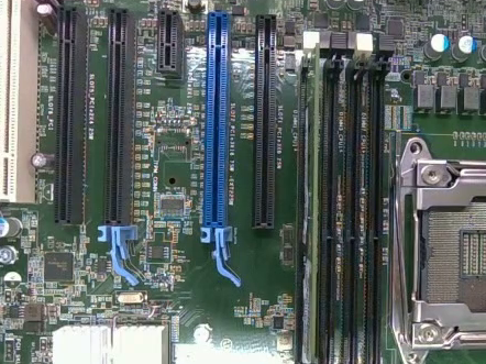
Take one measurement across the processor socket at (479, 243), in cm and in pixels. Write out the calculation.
Actual span ~ 8.3 cm
Endpoints: (479, 162), (481, 348)
Span in pixels = sqrt((481 - 479)**2 + (348 - 162)**2) = 186 px
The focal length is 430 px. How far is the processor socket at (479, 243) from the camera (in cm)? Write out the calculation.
Distance from the camera = focal length * actual span / span in pixels = 430 * 8.3 / 186 = 19.2 cm
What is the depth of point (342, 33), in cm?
17.5
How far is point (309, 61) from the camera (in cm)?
17.9
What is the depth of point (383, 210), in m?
0.192
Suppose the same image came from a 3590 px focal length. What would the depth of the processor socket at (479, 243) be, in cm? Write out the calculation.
Distance from the camera = focal length * actual span / span in pixels = 3590 * 8.3 / 186 = 160.2 cm
